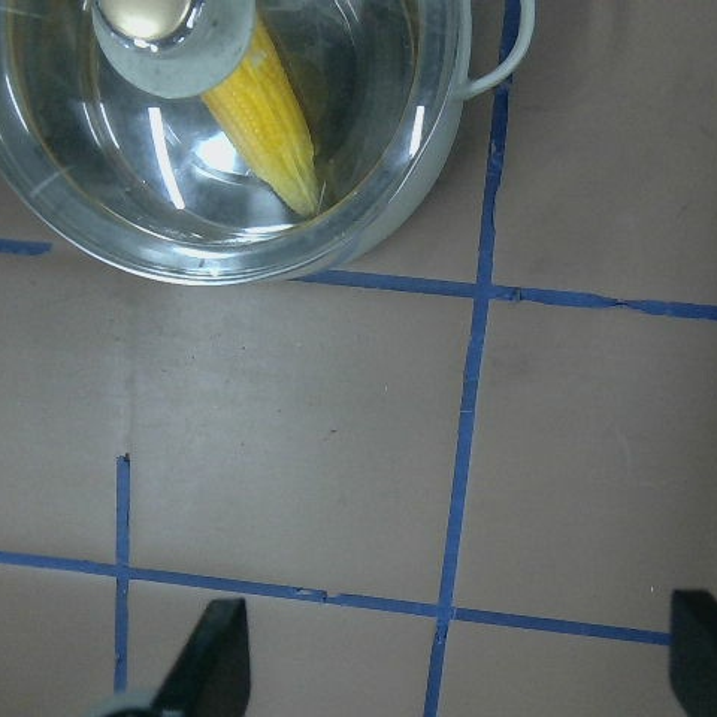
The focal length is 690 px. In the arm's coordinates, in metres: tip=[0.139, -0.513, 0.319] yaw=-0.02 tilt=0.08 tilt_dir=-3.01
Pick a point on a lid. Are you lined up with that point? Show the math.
Lid: pixel (193, 165)
Going straight down, the gripper lands at: (457, 384)
Gap right in the picture ≈ -0.155 m
Gap up in the picture ≈ 0.145 m
Picture right, in the arm's axes = (cos(yaw), sin(yaw)) = (cos(-0.02), sin(-0.02)) = (1.000, -0.020)
Picture up, in the arm's axes = (-sin(yaw), cos(yaw)) = (0.020, 1.000)
Move = gap right × picture right + gap up × picture up = -0.155 × (1.000, -0.020) + 0.145 × (0.020, 1.000) = (-0.152, 0.148) m
Goal = tip + move = (0.139, -0.513) + (-0.152, 0.148) = (-0.013, -0.365) m
Distance to move = √((-0.152)² + 0.148²) = 0.212 m
Lined up (within 0.02 m)? 0.212 ≥ 0.02, so no
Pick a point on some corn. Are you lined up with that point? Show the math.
Corn: pixel (256, 108)
Going straight down, the gripper lands at: (457, 384)
Gap right in the picture ≈ -0.099 m
Gap up in the picture ≈ 0.163 m
Picture right, in the arm's axes = (cos(yaw), sin(yaw)) = (cos(-0.02), sin(-0.02)) = (1.000, -0.020)
Picture up, in the arm's axes = (-sin(yaw), cos(yaw)) = (0.020, 1.000)
Move = gap right × picture right + gap up × picture up = -0.099 × (1.000, -0.020) + 0.163 × (0.020, 1.000) = (-0.096, 0.165) m
Goal = tip + move = (0.139, -0.513) + (-0.096, 0.165) = (0.043, -0.348) m
Distance to move = √((-0.096)² + 0.165²) = 0.191 m
Lined up (within 0.02 m)? 0.191 ≥ 0.02, so no
